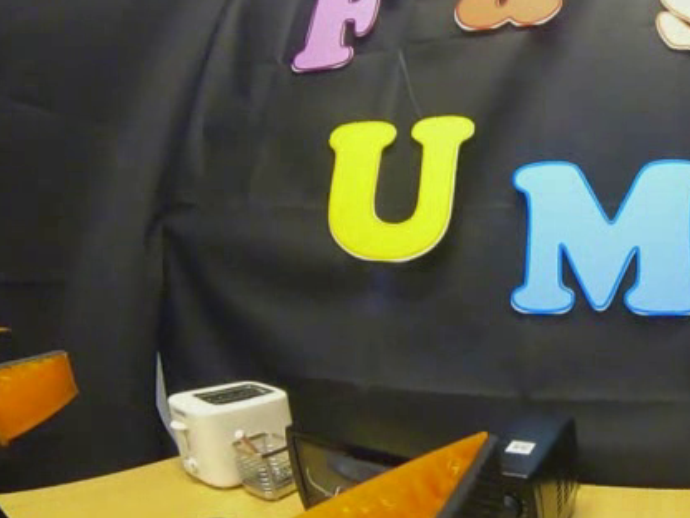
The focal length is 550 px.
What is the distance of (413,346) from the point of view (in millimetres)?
1005

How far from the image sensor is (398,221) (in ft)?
3.373

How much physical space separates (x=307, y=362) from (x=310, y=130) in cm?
55.3

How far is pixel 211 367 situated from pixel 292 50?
849 mm

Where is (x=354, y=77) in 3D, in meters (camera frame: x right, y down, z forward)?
(-0.007, -0.439, 1.130)

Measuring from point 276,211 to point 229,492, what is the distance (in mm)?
655

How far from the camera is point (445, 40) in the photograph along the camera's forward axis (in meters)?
1.016

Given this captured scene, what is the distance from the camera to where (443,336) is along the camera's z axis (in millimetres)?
970

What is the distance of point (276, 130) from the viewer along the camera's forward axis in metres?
1.229

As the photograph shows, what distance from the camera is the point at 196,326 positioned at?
50.24 inches

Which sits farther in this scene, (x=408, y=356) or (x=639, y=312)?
(x=408, y=356)

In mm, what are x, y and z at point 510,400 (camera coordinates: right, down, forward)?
(272, 287, 885)

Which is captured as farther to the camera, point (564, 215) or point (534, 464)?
point (564, 215)

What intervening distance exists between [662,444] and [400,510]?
818mm

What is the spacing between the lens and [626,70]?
31.27 inches

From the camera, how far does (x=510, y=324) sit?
0.892 m

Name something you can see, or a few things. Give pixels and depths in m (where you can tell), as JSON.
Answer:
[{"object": "small glass", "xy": [267, 465]}, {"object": "oven", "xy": [531, 488], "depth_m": 0.497}]

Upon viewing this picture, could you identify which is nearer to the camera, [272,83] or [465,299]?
[465,299]
